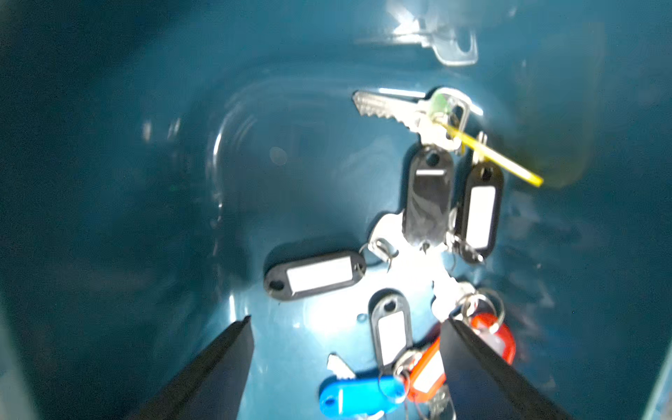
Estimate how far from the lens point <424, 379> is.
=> ~13.2 cm
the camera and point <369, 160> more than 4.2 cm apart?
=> yes
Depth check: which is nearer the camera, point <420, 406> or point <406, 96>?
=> point <406, 96>
